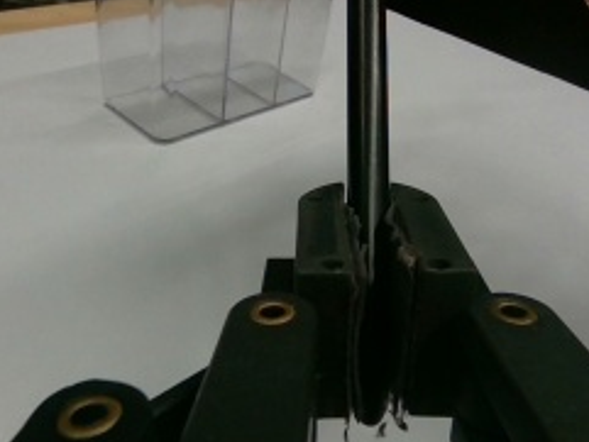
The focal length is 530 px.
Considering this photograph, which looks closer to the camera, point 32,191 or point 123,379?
point 123,379

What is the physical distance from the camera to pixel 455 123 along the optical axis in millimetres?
357

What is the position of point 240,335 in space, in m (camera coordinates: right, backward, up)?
(-0.007, -0.068, -0.015)

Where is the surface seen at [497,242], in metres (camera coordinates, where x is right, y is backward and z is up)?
(0.100, -0.258, -0.011)

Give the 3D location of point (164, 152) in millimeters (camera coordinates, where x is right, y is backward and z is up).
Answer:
(-67, -280, 36)

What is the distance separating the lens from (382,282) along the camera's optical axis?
0.09 metres

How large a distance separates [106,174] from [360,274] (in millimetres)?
204

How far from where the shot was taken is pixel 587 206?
297mm

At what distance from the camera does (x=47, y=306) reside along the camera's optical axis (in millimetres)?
192

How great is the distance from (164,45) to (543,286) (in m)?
0.21

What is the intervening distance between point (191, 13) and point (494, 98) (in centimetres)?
24.8

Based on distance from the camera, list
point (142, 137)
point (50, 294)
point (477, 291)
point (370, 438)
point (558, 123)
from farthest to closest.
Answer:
point (558, 123) → point (142, 137) → point (50, 294) → point (370, 438) → point (477, 291)

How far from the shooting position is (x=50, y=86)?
1.042ft

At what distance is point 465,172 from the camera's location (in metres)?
0.31

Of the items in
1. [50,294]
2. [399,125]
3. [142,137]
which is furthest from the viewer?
[399,125]

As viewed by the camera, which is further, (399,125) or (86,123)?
(399,125)

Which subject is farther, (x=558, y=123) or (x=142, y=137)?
(x=558, y=123)

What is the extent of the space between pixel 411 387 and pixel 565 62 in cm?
50.4

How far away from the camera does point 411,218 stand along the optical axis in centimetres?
9.1

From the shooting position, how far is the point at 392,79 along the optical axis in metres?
0.40

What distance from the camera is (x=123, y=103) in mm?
295

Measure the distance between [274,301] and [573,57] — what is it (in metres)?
0.51

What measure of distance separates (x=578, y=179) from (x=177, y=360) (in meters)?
0.27
